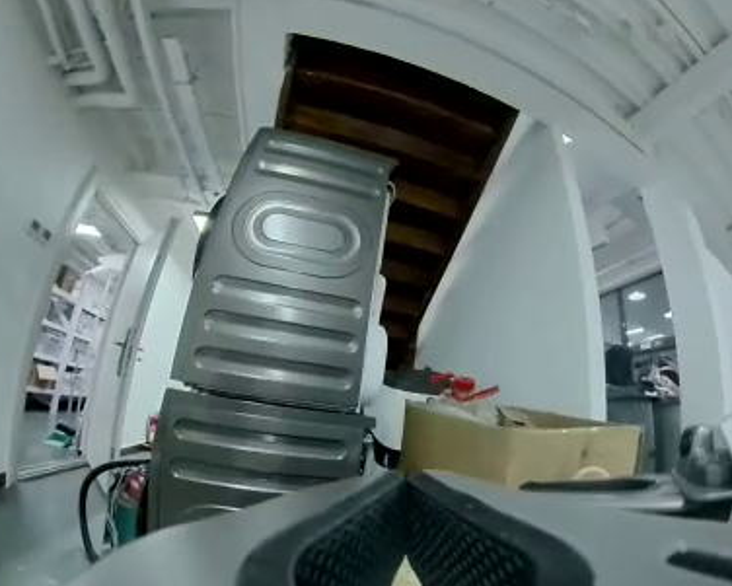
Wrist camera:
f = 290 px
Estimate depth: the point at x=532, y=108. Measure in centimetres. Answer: 124.1 centimetres
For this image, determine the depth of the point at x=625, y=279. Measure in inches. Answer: 176.6 inches
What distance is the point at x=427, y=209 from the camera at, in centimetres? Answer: 175.2 centimetres
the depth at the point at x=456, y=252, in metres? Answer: 2.080 metres
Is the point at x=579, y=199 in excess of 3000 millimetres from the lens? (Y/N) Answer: N
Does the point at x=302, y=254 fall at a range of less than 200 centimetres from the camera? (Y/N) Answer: Y
